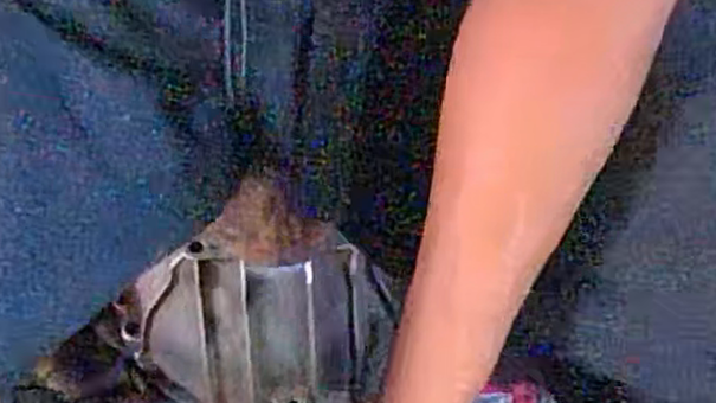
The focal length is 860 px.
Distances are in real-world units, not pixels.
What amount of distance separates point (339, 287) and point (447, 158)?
0.37 meters

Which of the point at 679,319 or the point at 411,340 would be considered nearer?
the point at 411,340

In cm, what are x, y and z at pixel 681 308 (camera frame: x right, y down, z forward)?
(25.3, 8.4, 68.7)

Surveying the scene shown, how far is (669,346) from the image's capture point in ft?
2.23

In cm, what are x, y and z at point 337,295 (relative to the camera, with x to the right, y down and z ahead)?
(-1.7, 7.9, 72.6)

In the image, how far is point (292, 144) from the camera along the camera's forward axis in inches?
18.98

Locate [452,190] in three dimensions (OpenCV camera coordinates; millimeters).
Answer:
(40, -5, 364)

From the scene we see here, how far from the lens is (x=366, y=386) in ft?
2.50

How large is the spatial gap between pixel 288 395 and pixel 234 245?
0.492 feet

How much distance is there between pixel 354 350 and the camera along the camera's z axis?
2.463 feet

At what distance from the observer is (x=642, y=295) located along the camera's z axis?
2.304 feet

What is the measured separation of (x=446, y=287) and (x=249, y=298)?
1.232 feet

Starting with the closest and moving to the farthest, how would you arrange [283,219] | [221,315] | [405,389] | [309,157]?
[405,389]
[309,157]
[283,219]
[221,315]

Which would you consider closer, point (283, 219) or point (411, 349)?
point (411, 349)

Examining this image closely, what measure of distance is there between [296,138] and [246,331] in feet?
0.94

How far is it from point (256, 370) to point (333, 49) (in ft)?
1.20

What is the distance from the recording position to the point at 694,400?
2.177 ft

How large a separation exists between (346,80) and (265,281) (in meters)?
0.29

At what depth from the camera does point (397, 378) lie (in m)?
0.37

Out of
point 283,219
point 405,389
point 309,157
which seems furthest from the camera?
point 283,219

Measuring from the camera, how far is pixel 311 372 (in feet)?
2.42

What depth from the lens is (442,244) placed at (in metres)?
0.37
